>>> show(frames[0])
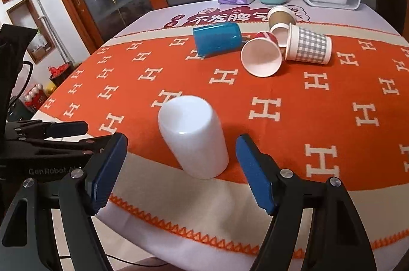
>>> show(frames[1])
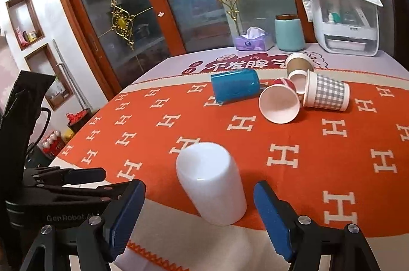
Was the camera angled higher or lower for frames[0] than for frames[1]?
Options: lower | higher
lower
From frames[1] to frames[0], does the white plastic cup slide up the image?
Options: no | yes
yes
